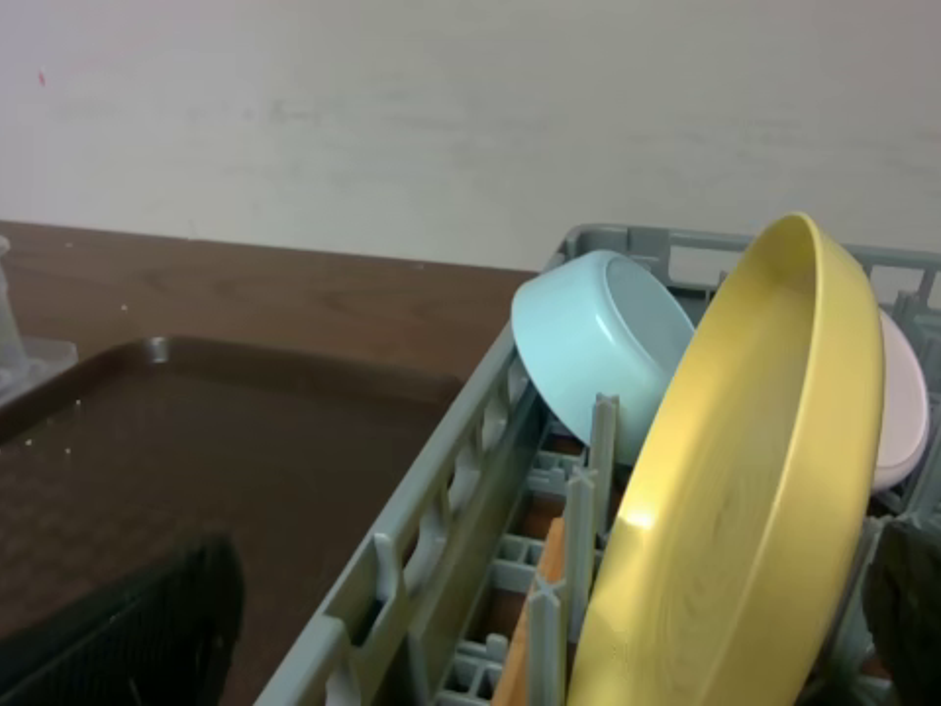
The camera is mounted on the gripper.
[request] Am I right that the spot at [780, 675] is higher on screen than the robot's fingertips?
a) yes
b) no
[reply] b
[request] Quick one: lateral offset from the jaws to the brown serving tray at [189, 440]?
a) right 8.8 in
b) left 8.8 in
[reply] b
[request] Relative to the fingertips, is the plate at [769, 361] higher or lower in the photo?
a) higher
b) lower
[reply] a
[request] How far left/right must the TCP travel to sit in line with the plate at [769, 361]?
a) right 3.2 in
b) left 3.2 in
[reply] a
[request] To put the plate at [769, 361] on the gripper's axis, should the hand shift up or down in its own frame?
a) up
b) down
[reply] b
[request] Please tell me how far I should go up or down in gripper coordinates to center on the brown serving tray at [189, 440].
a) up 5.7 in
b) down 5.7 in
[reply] b
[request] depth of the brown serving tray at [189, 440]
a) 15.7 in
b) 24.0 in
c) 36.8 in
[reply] a
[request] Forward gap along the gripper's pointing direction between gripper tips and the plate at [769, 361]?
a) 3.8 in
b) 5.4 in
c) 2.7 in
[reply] b
